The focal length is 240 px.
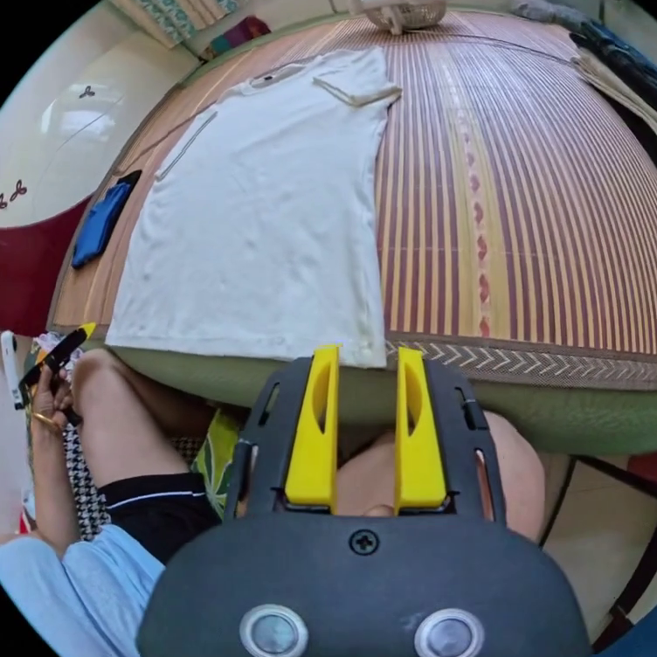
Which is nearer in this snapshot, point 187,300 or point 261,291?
point 261,291

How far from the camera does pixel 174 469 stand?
0.592 m

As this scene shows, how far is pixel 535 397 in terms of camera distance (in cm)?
21.6

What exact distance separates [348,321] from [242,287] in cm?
21.3

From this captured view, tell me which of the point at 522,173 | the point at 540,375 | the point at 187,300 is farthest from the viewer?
the point at 187,300

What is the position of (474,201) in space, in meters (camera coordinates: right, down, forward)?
(0.197, -0.184, 0.279)

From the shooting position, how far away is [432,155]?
0.320 m

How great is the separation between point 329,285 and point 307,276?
43 mm

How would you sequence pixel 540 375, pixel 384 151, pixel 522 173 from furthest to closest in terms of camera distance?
pixel 384 151 > pixel 522 173 > pixel 540 375

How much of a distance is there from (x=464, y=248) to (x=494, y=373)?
0.161 m

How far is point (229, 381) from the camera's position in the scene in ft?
1.424

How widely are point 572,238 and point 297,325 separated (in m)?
0.410

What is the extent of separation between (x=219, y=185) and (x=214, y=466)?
0.710 meters

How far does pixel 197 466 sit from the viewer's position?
0.601 metres

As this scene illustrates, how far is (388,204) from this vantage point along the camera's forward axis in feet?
1.086

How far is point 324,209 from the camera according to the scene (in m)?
0.369

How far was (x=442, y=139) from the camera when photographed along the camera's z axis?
32.0 cm

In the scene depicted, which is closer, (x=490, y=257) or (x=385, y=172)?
(x=490, y=257)

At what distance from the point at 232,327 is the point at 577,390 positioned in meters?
0.512

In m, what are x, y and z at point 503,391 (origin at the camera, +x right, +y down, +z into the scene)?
(0.203, 0.071, 0.231)

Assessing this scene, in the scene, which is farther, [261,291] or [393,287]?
[261,291]

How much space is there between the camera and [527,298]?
23.0 cm

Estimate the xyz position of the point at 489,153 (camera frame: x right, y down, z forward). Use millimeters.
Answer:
(243, -292, 282)
